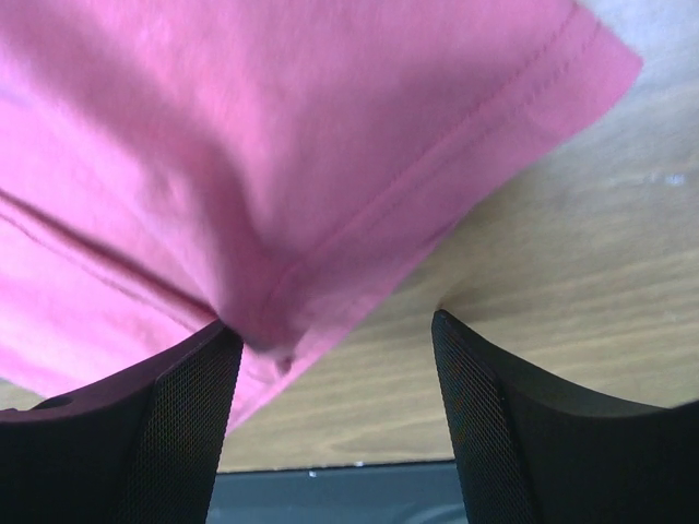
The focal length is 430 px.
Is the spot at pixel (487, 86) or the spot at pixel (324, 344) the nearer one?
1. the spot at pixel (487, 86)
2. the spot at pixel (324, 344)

1

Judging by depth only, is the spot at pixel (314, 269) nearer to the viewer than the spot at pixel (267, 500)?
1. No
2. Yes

2

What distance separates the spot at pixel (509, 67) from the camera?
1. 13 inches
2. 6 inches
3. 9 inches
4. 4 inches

4

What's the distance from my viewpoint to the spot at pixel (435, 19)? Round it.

4 inches

